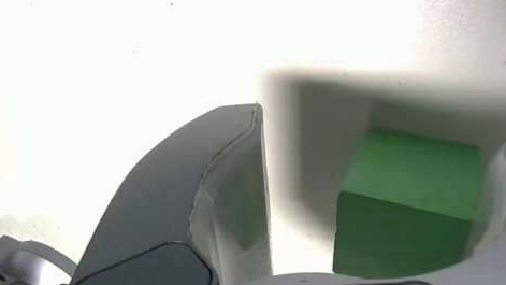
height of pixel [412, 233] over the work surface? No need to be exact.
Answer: ~41 mm
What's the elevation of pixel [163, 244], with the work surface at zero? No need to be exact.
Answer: ~100 mm
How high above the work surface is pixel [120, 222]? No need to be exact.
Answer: ~98 mm
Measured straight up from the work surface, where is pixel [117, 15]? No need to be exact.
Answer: ~0 mm
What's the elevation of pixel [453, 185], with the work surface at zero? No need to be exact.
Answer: ~25 mm
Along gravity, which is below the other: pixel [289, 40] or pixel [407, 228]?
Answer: pixel [289, 40]
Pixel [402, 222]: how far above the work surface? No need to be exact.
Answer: ~40 mm
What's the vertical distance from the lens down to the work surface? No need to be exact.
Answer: ~139 mm
